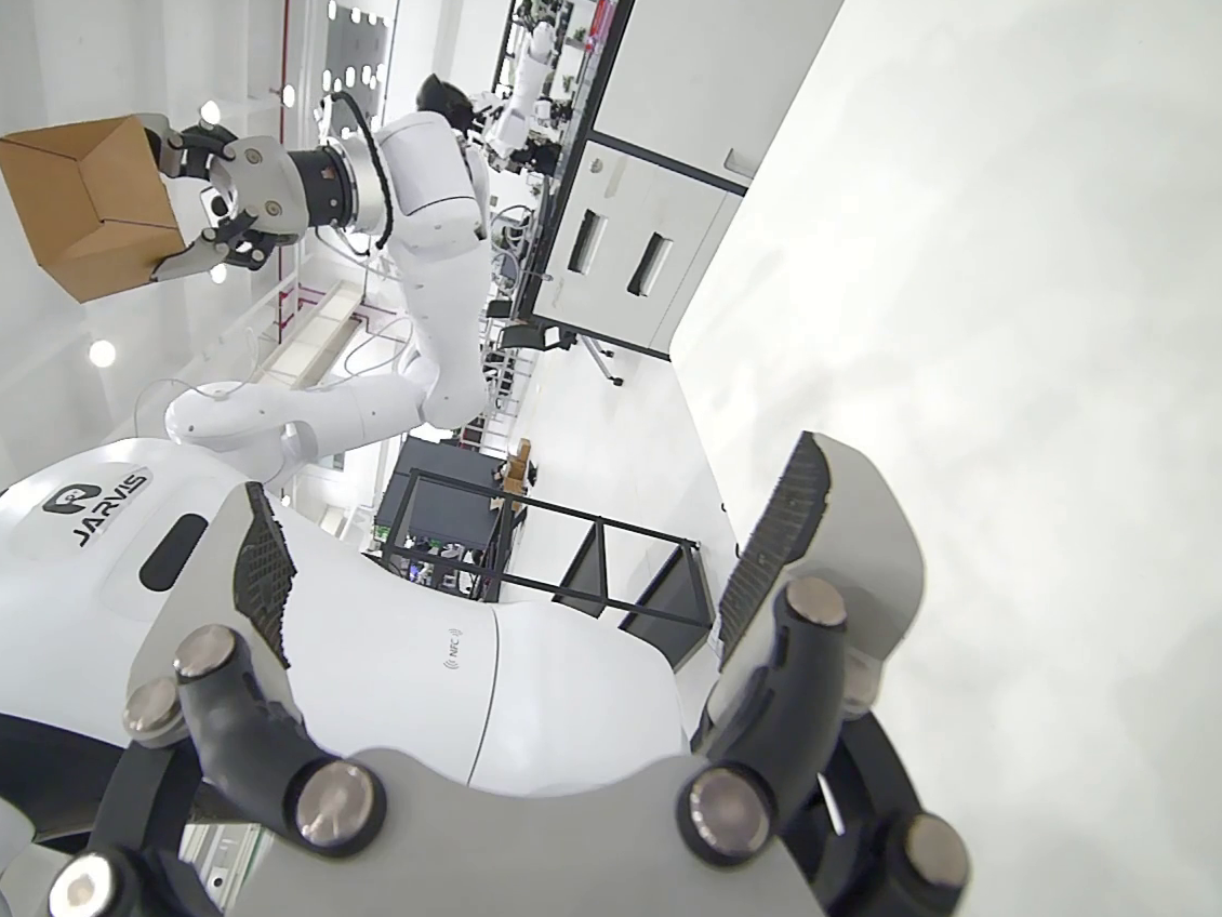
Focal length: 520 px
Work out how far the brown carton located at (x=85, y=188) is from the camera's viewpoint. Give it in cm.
Its depth is about 29.7 cm.
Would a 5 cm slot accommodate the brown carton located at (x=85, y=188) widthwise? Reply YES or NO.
NO
